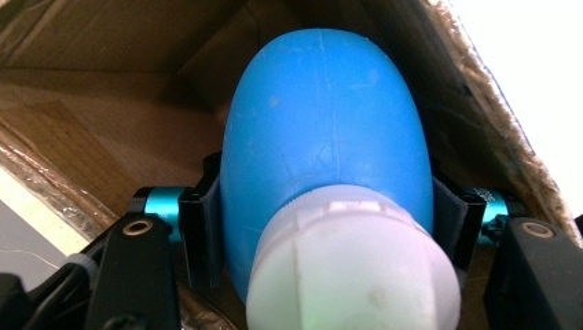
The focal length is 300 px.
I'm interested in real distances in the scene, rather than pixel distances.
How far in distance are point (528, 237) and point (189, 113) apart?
170 mm

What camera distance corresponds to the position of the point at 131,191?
0.083 metres

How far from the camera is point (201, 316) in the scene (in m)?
0.074

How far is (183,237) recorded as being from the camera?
7.6 cm

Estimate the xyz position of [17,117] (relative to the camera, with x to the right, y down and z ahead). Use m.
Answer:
(-0.069, -0.012, 0.075)

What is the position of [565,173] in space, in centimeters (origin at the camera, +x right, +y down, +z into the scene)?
(22.5, 0.7, 24.3)

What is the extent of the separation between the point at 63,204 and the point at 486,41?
0.265 metres

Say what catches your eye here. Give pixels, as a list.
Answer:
- blue bottle (323, 129)

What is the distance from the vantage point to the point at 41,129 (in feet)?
0.258

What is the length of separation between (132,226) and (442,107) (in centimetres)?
9.1

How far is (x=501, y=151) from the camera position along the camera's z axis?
7.4 centimetres

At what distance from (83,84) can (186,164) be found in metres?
0.046

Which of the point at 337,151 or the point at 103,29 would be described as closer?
the point at 337,151

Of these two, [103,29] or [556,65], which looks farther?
[556,65]

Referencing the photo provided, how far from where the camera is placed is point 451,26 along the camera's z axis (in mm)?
61

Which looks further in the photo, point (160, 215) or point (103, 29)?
point (103, 29)

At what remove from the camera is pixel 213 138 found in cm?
19.0

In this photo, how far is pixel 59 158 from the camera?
0.077m
